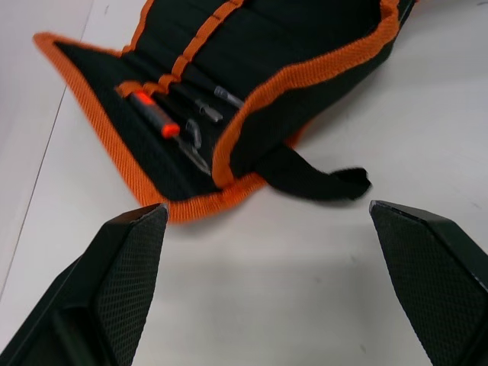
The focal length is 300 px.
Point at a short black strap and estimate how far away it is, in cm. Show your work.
Position in the image: (324, 181)
Endpoints: (259, 162), (365, 192)
Apparent size = sqrt((365 - 259)**2 + (192 - 162)**2) = 110 px
Actual size ~ 4.9 cm
Distance from the camera = focal length * actual size / apparent size = 300 * 4.9 / 110 = 13.4 cm
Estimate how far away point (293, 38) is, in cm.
17.2
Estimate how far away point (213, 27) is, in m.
0.195
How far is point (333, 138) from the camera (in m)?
0.147
